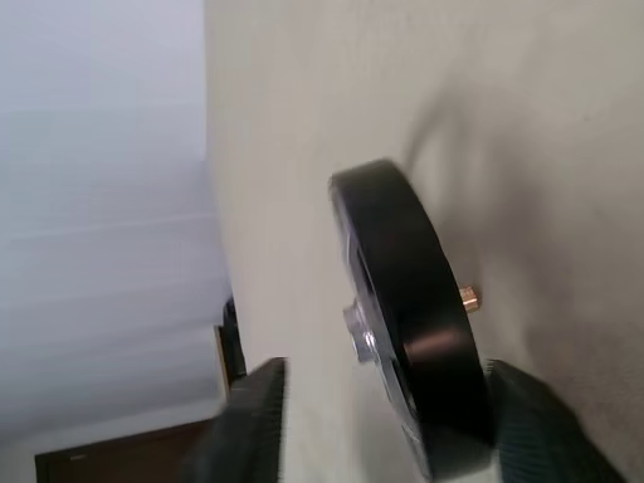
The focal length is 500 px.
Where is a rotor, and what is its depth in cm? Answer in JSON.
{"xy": [414, 333], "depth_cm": 8.2}
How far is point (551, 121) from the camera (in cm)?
9.0
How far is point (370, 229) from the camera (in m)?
0.087
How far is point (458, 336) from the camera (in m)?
0.083
